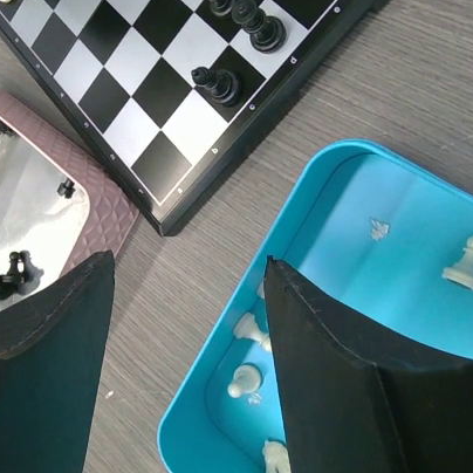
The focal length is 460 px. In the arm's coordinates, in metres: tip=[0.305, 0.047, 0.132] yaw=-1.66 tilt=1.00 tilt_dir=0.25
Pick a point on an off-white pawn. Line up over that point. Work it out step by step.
Off-white pawn: pixel (464, 274)
Where the gripper would land: (252, 256)
Offset right in the image ≈ 0.085 m
Offset up in the image ≈ -0.007 m
Image right, in the arm's axes = (cos(yaw), sin(yaw)) = (cos(-1.66), sin(-1.66)) = (-0.089, -0.996)
Image up, in the arm's axes = (-sin(yaw), cos(yaw)) = (0.996, -0.089)
Move = offset right × image right + offset up × image up = 0.085 × (-0.089, -0.996) + (-0.007) × (0.996, -0.089) = (-0.015, -0.084) m
Goal = tip + move = (0.305, 0.047) + (-0.015, -0.084) = (0.290, -0.037) m
Distance to move = √((-0.015)² + (-0.084)²) = 0.085 m
Lined up to begin with (within 0.02 m)? 0.085 ≥ 0.02, so no
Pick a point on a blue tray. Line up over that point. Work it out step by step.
Blue tray: pixel (372, 227)
Where the gripper would land: (252, 256)
Offset right in the image ≈ 0.045 m
Offset up in the image ≈ 0.013 m
Image right, in the arm's axes = (cos(yaw), sin(yaw)) = (cos(-1.66), sin(-1.66)) = (-0.089, -0.996)
Image up, in the arm's axes = (-sin(yaw), cos(yaw)) = (0.996, -0.089)
Move = offset right × image right + offset up × image up = 0.045 × (-0.089, -0.996) + 0.013 × (0.996, -0.089) = (0.009, -0.046) m
Goal = tip + move = (0.305, 0.047) + (0.009, -0.046) = (0.314, 0.001) m
Distance to move = √(0.009² + (-0.046)²) = 0.047 m
Lined up to begin with (within 0.02 m)? 0.047 ≥ 0.02, so no
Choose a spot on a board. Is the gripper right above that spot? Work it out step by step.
Board: pixel (109, 22)
Where the gripper would land: (252, 256)
Offset right in the image ≈ -0.111 m
Offset up in the image ≈ 0.146 m
Image right, in the arm's axes = (cos(yaw), sin(yaw)) = (cos(-1.66), sin(-1.66)) = (-0.089, -0.996)
Image up, in the arm's axes = (-sin(yaw), cos(yaw)) = (0.996, -0.089)
Move = offset right × image right + offset up × image up = -0.111 × (-0.089, -0.996) + 0.146 × (0.996, -0.089) = (0.155, 0.098) m
Goal = tip + move = (0.305, 0.047) + (0.155, 0.098) = (0.460, 0.145) m
Distance to move = √(0.155² + 0.098²) = 0.183 m
Lined up (within 0.02 m)? 0.183 ≥ 0.02, so no
